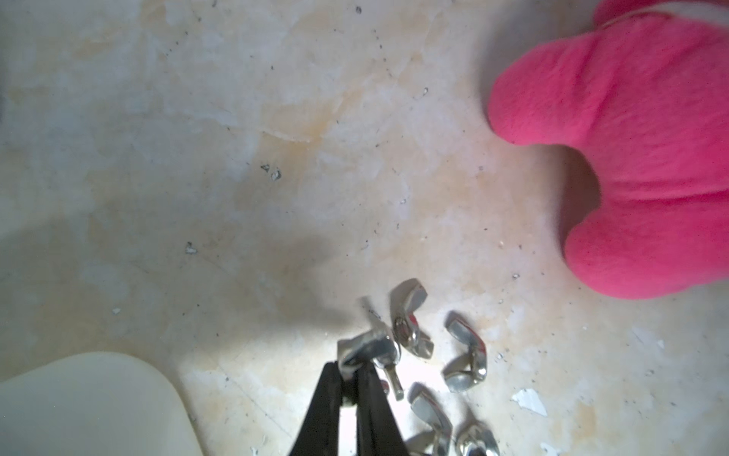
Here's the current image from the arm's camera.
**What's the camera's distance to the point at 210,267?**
12.6 centimeters.

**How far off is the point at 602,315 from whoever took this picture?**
13.4 centimeters.

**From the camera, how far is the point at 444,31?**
13.0 centimeters.

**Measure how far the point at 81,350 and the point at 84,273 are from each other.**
3.5 centimeters.

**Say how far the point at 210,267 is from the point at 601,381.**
21.0 centimeters.

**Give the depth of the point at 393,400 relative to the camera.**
13.0 centimeters.

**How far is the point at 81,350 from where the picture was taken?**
12.4 centimeters.

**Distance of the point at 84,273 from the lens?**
12.4 centimeters.

